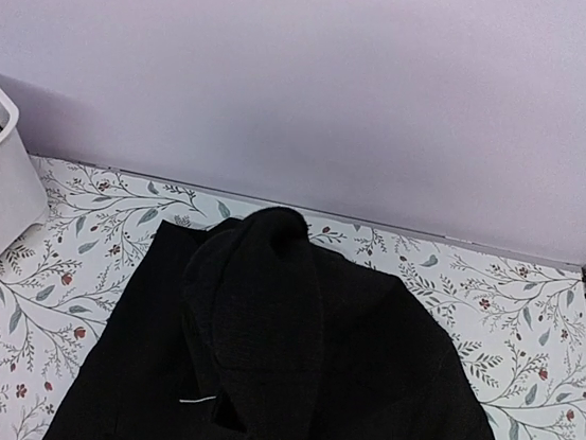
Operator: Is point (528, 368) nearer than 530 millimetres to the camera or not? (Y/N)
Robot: Y
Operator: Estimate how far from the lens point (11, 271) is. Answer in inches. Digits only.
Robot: 14.6
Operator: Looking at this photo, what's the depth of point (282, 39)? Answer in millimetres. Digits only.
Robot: 295
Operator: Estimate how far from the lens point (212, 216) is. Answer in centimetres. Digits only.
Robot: 44.9
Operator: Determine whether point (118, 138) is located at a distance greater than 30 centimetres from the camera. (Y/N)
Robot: Y
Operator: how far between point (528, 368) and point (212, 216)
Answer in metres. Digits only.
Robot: 0.446
